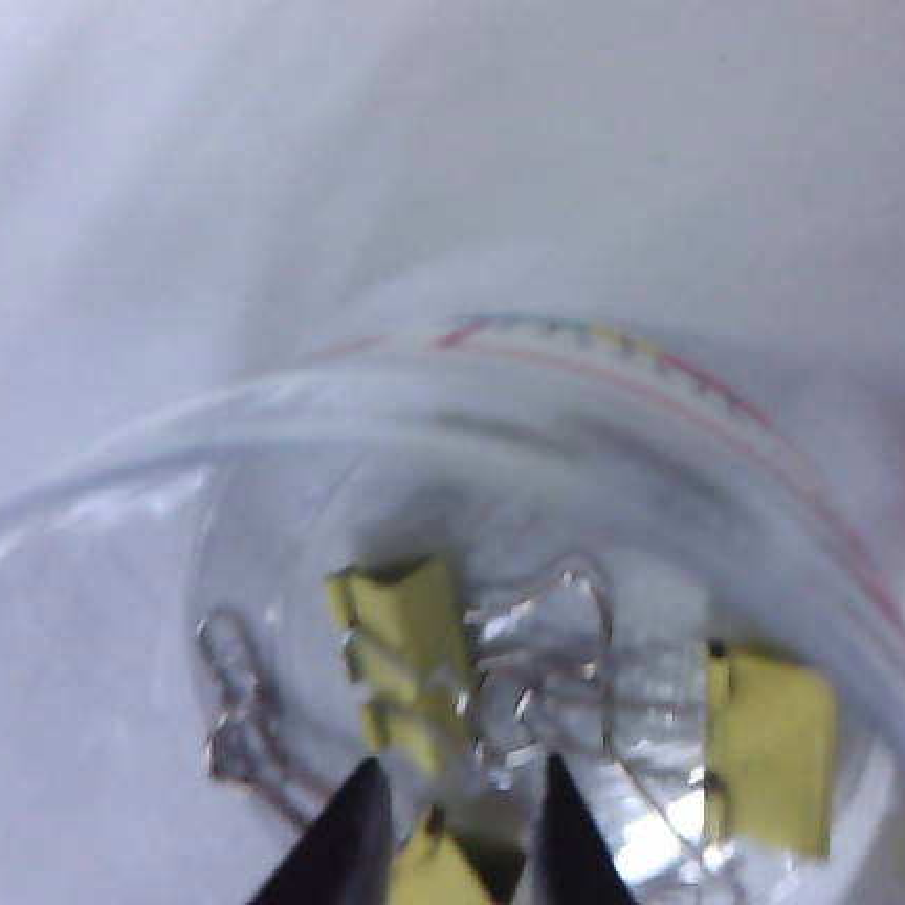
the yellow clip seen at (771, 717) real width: 0.6 inches
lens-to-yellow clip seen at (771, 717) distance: 4.8 inches
